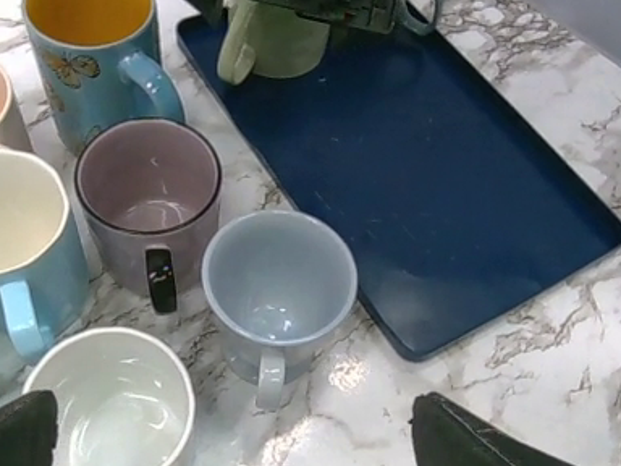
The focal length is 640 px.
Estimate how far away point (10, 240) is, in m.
0.37
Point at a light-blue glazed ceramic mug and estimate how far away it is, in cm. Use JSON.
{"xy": [88, 12], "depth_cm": 43.1}
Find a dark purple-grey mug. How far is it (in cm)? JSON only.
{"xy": [149, 175], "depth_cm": 43.4}
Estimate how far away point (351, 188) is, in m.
0.50
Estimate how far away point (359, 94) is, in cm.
54.1
